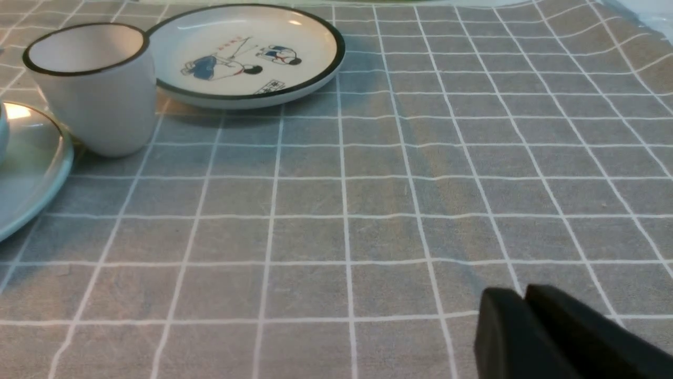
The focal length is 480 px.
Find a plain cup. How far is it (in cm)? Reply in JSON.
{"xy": [71, 62], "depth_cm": 32.7}
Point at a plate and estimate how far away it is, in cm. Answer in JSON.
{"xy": [246, 56], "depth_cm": 45.0}
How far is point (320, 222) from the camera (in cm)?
30.4
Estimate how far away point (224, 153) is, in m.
0.350
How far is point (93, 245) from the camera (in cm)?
28.4
